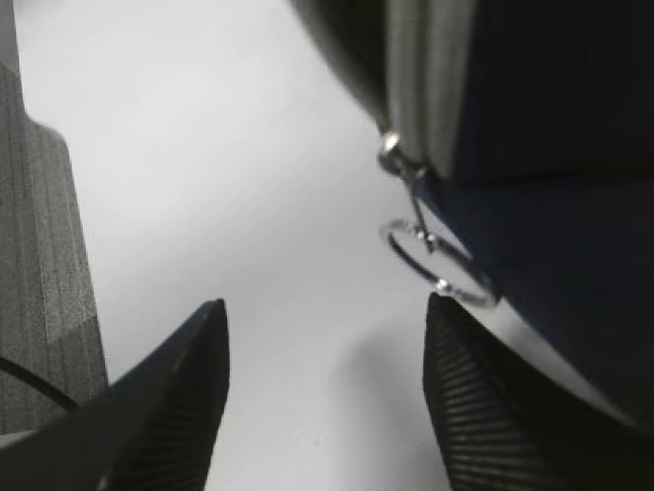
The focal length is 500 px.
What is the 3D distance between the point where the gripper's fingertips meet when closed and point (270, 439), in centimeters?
7.7

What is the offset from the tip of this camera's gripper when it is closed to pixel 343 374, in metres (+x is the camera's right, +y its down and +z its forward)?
(0.006, 0.027, 0.057)

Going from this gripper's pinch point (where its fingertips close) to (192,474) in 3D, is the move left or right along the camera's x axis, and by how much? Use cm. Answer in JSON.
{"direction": "left", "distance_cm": 2.4}

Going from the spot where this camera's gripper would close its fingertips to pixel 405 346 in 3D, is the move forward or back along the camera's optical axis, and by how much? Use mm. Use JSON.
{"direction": "forward", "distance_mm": 55}

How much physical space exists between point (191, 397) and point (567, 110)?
0.076 m

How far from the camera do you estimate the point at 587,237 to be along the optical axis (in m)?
0.089

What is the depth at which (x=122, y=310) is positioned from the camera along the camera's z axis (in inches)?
8.97

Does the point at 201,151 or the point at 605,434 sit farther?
the point at 201,151

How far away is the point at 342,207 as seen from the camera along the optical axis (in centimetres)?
21.1

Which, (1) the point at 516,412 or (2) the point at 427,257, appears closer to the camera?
(1) the point at 516,412

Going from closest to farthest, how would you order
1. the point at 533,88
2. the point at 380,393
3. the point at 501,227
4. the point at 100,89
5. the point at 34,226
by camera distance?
the point at 533,88, the point at 501,227, the point at 380,393, the point at 100,89, the point at 34,226

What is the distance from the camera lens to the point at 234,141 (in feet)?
0.828

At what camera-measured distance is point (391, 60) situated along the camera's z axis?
60mm

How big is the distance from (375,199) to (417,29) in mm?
154

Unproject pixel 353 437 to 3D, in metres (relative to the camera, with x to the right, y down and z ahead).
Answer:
(0.008, 0.070, 0.168)

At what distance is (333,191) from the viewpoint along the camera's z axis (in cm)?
21.7

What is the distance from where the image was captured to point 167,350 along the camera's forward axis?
0.303 feet

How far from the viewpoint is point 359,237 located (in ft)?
0.662

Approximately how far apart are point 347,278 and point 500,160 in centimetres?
12.8

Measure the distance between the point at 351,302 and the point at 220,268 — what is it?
6.4cm

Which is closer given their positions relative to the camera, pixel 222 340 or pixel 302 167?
pixel 222 340

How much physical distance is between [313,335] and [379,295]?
0.029m

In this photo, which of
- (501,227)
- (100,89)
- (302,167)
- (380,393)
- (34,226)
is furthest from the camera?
(34,226)

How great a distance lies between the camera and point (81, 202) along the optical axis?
0.272 meters

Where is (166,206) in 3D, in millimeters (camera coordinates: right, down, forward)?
(-81, -10, 249)

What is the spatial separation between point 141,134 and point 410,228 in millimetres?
169

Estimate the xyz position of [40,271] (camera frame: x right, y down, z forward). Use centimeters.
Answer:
(-82.8, 12.9, 144.8)
